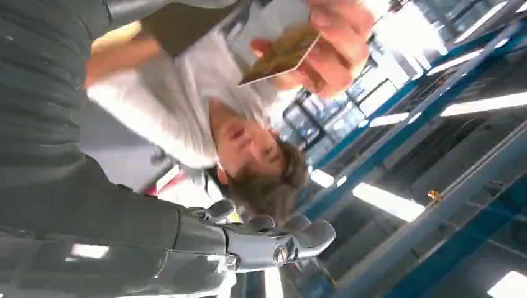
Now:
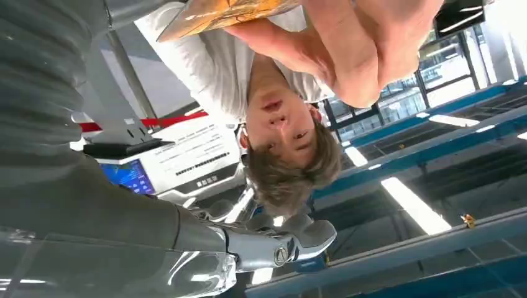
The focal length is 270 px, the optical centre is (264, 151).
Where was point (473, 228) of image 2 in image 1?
[441, 200]
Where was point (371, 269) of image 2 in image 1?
[375, 274]
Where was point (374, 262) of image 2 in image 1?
[375, 266]
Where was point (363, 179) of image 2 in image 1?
[337, 195]
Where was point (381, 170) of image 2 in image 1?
[348, 181]
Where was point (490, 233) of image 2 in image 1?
[456, 200]
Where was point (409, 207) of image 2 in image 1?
[384, 204]
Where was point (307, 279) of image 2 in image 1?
out of view
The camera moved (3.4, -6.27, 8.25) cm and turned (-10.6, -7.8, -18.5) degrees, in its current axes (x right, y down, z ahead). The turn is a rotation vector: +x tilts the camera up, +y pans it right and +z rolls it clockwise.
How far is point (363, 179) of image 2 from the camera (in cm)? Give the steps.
In image 1: (337, 195)
Lens distortion: small
Corrected for the turn = (337, 195) rotated by (10.6, 7.8, 18.5) degrees = (365, 174)
Disparity in y = 174 - 179 = -5 px, too small to triangulate
Depth by eye ≈ 386.2 cm
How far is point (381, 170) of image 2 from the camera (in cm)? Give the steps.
In image 1: (348, 181)
Lens distortion: small
Corrected for the turn = (348, 181) rotated by (10.6, 7.8, 18.5) degrees = (382, 164)
Disparity in y = 164 - 170 = -6 px, too small to triangulate
Depth by eye ≈ 377.3 cm
